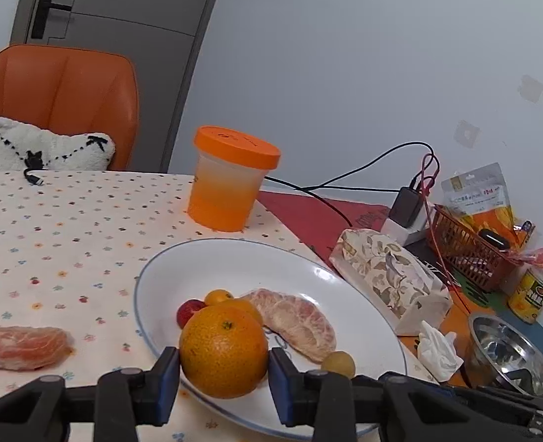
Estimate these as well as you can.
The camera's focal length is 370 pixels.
Input: closest to cam between point (182,240) and the big orange at (223,357)?
[a] the big orange at (223,357) [b] point (182,240)
Output: a
Input: What depth does the camera see point (428,410) at?
[a] 0.277 m [b] 0.511 m [c] 0.151 m [d] 0.082 m
Output: d
Input: camera to point (18,346) distance pls
[a] 0.117 m [b] 0.166 m [c] 0.083 m
Output: b
Input: How much more distant than point (431,280) is point (444,231)?
[a] 0.333 m [b] 1.121 m [c] 0.611 m
Output: a
Input: From where this photo was taken, how far away is point (466,219)?
[a] 0.372 m [b] 0.703 m
Output: b
